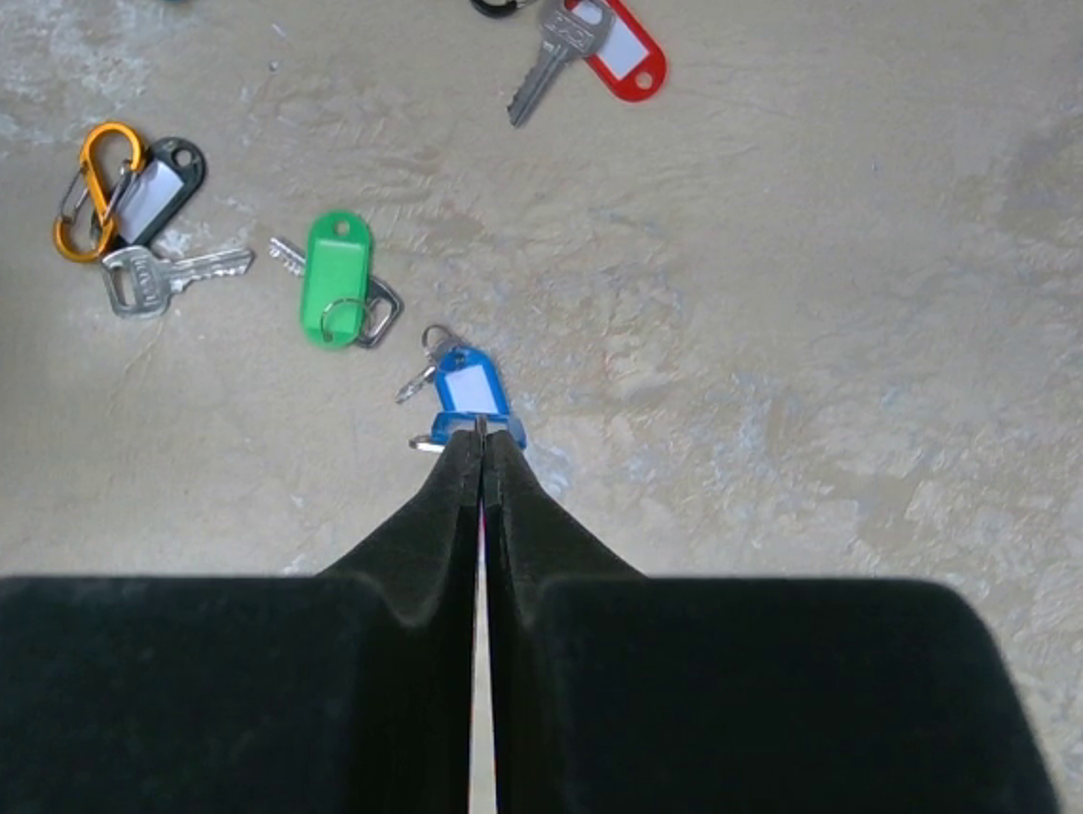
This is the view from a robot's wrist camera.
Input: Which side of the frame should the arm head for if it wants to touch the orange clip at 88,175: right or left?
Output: Left.
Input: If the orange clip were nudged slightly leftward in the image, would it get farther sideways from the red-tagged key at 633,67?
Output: Yes.
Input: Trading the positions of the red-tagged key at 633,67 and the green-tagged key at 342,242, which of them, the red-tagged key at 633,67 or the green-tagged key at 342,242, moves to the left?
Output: The red-tagged key.
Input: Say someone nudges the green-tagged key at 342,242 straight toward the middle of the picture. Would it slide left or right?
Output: Right.
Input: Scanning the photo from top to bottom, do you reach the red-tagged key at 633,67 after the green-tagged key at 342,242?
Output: No.
